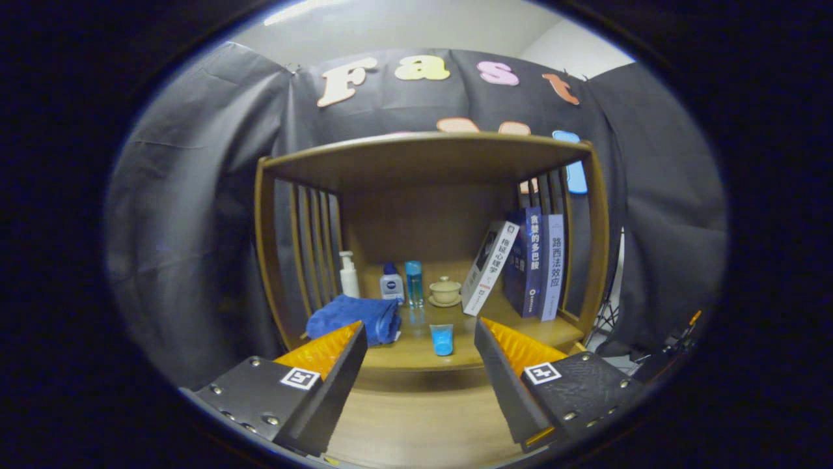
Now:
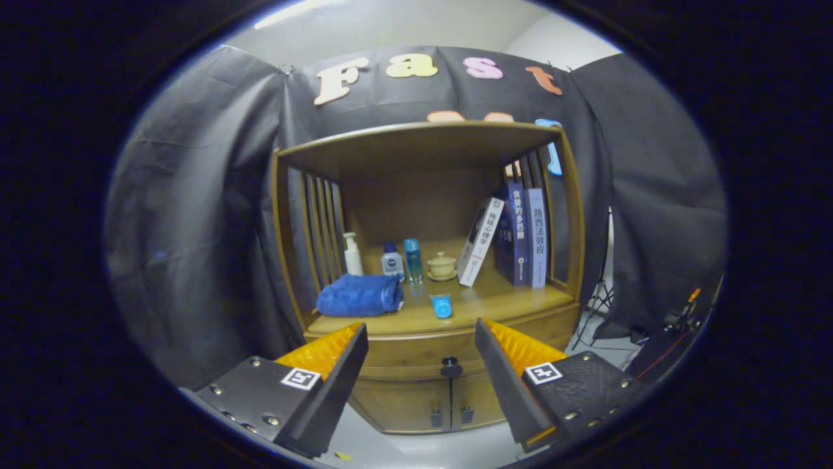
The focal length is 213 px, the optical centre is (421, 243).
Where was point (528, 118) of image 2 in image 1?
[545, 130]
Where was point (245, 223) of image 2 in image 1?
[239, 232]
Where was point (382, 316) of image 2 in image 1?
[376, 347]
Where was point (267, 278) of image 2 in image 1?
[261, 290]
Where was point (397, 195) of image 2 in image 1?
[400, 210]
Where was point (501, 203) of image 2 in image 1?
[516, 228]
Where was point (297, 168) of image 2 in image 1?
[285, 179]
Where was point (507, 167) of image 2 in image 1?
[523, 184]
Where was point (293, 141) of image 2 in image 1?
[294, 145]
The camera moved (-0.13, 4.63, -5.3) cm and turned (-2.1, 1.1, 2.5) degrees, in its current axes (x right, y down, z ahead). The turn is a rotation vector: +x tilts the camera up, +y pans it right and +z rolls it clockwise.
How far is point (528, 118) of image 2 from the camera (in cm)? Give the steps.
Same point in image 1: (545, 130)
Lens distortion: too large to triangulate
Estimated depth ≈ 65.2 cm
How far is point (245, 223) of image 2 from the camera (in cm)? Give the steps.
Same point in image 1: (239, 232)
Lens distortion: too large to triangulate
Estimated depth ≈ 57.1 cm
